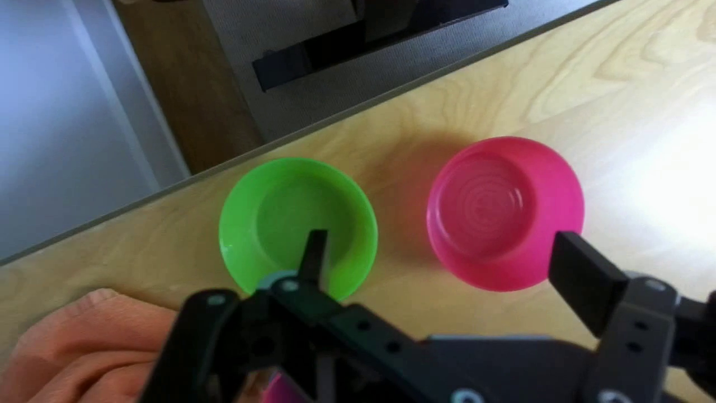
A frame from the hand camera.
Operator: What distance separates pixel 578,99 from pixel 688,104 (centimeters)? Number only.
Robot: 9.1
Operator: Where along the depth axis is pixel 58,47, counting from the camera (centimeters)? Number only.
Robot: 81.0
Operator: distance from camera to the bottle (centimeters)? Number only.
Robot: Bottle not found.
